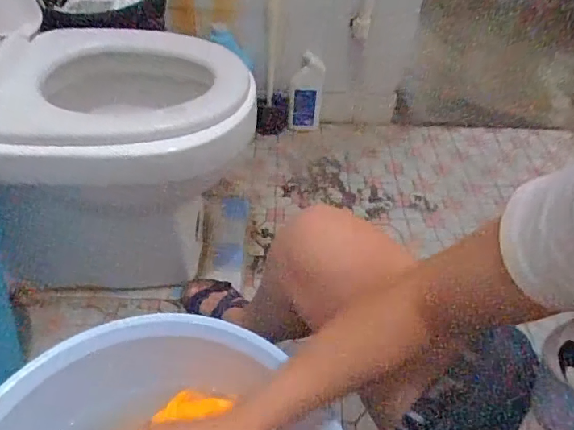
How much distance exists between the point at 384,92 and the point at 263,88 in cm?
36.5

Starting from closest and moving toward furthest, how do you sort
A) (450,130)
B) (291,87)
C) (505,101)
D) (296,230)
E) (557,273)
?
(557,273) < (296,230) < (291,87) < (450,130) < (505,101)

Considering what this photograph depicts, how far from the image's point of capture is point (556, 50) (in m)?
1.670

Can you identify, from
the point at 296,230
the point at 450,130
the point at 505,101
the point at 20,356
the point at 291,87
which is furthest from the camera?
the point at 505,101

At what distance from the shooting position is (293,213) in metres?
1.129

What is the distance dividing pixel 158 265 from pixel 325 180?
1.598 feet

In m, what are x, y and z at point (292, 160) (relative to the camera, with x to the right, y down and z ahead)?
(0.014, -0.154, 1.292)

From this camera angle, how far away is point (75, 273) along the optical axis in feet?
3.030

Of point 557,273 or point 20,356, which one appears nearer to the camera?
point 557,273

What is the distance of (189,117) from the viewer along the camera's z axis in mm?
944

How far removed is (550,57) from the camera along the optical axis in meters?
1.624

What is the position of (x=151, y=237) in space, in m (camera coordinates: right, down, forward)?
(-0.290, 0.049, 0.959)

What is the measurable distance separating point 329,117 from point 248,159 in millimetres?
295

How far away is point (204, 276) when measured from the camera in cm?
93.5

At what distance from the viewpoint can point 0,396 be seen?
1.527ft

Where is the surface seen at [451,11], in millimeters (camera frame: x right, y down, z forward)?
(436, -543, 1239)

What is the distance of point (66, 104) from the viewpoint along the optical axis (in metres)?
0.883

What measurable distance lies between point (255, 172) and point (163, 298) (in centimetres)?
42.6

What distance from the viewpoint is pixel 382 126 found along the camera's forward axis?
4.728 ft

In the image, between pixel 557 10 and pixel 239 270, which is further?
pixel 557 10

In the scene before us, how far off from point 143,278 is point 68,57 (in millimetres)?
469

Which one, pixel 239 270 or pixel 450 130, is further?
pixel 450 130

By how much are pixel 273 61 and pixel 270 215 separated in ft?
1.357
